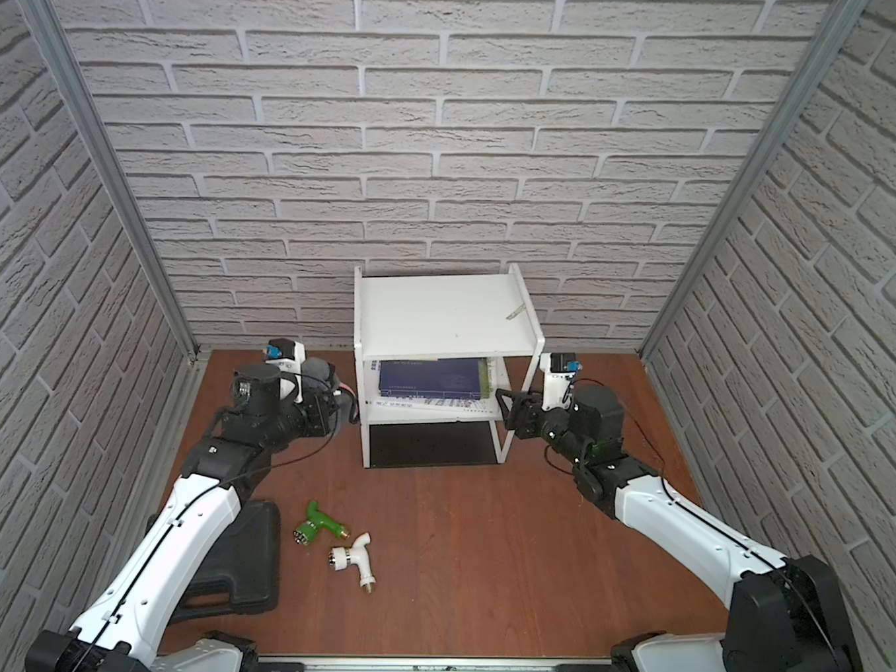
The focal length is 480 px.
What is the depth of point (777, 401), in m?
0.840
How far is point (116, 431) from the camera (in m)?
0.944
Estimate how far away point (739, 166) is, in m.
0.899
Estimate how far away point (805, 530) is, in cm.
78.2
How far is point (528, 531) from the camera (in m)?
0.927
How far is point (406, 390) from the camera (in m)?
0.876
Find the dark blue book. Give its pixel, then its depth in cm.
(436, 379), 89.6 cm
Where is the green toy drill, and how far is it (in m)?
(316, 519), 0.923 m
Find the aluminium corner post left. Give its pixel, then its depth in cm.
(41, 12), 70.3 cm
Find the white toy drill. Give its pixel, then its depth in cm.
(358, 554), 87.1 cm
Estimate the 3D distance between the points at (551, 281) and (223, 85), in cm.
76.2
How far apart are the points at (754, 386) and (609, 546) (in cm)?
40.4
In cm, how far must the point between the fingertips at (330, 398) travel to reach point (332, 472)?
26.8
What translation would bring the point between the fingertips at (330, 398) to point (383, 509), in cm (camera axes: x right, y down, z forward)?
8.3, 22.3, 17.1
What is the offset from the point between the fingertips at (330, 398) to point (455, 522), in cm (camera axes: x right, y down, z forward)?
22.6, 24.5, 15.9
